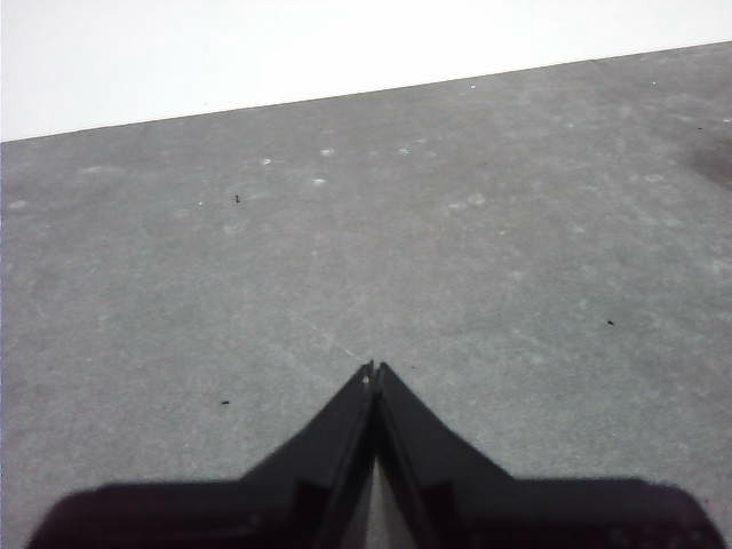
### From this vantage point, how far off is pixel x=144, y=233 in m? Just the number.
0.440

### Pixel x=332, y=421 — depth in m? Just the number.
0.098

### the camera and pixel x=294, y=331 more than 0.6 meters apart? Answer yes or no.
no

